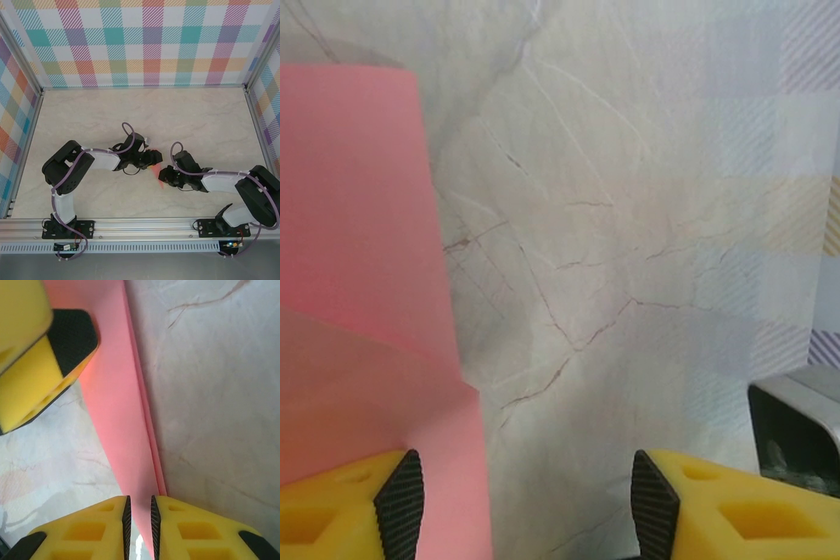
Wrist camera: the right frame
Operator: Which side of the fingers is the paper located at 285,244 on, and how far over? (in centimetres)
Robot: left by 3.7
